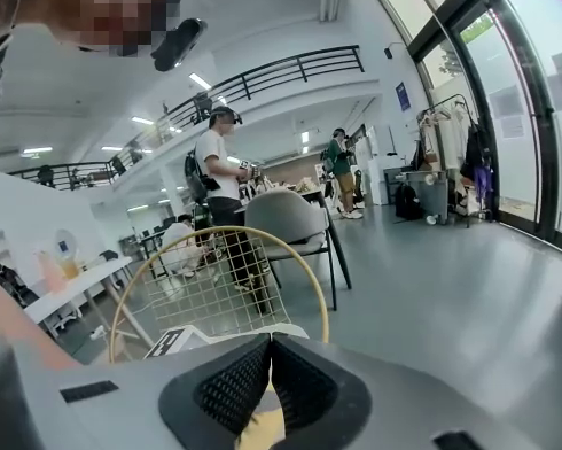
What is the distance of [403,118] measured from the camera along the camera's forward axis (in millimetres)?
2606

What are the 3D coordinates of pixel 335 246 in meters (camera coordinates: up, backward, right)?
(-0.139, -1.127, 0.368)

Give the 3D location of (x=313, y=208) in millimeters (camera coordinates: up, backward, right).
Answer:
(85, -863, 164)

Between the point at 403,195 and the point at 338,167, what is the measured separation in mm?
1090

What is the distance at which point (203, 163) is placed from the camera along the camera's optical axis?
1.342m

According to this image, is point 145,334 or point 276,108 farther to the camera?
point 276,108

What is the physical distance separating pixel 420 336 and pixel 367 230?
190.5 cm

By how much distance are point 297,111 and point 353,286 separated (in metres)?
3.875

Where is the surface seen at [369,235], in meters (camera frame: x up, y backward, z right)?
(-0.126, -2.122, 1.164)

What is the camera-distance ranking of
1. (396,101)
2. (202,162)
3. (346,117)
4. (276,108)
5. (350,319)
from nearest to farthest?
(350,319) → (202,162) → (396,101) → (276,108) → (346,117)

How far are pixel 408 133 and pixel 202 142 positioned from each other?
3351 mm

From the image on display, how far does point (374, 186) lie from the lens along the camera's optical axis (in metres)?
3.774

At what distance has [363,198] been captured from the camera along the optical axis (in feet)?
15.090

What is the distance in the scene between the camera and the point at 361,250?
1.764 meters

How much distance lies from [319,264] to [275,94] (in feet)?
11.384

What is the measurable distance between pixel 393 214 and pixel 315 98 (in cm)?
278.4

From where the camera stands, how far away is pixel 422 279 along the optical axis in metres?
1.027

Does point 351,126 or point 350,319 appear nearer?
point 350,319

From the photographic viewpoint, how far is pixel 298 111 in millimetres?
3640

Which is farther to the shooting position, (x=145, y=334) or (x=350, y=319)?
(x=350, y=319)

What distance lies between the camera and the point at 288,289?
1400mm

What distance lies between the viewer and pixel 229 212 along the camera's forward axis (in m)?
1.434

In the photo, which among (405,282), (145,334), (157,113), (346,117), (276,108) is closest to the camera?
(145,334)
